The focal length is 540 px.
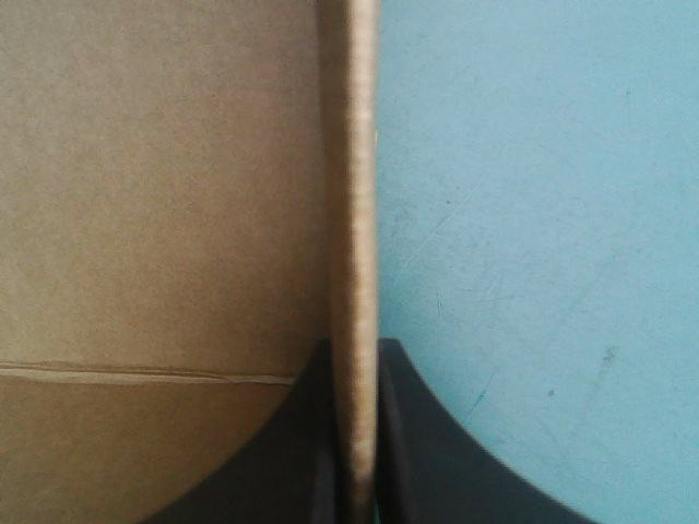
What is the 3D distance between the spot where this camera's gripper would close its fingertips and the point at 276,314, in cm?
6.5

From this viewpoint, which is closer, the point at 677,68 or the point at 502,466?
the point at 502,466

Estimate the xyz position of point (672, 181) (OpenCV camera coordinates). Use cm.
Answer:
(17.9, -3.0, 30.1)

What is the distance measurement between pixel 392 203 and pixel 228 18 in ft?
0.516

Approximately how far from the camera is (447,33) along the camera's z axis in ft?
0.993

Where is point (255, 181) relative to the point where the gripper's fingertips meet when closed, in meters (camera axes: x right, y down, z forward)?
(-0.031, -0.050, 0.049)

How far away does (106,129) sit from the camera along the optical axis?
170mm

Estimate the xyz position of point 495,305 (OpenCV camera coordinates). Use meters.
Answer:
(0.080, 0.037, 0.296)

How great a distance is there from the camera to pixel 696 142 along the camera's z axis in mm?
303

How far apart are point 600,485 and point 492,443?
0.200 feet

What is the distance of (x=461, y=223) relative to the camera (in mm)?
298

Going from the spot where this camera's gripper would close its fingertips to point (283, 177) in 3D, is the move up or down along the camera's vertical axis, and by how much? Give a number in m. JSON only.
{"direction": "up", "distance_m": 0.051}

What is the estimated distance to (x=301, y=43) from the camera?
160 millimetres

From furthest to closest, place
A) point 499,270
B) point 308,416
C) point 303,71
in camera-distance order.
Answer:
point 499,270 → point 303,71 → point 308,416

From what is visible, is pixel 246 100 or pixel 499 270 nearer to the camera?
pixel 246 100

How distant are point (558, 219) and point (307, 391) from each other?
0.790ft

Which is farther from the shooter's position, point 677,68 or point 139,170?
point 677,68

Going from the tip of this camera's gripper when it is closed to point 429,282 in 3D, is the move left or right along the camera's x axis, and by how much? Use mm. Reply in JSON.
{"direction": "right", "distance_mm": 43}

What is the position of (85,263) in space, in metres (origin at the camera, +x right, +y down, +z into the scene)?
(-0.087, 0.009, 0.180)

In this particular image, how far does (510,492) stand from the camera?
6.5 centimetres

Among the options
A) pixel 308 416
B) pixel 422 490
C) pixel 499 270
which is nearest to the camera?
pixel 422 490

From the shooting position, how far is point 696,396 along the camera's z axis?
29.4 cm

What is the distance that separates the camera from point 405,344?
0.965 feet

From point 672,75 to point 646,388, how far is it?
173mm

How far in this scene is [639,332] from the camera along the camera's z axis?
296 millimetres

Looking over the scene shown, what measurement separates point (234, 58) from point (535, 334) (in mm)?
218

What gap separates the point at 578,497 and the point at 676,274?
131 mm
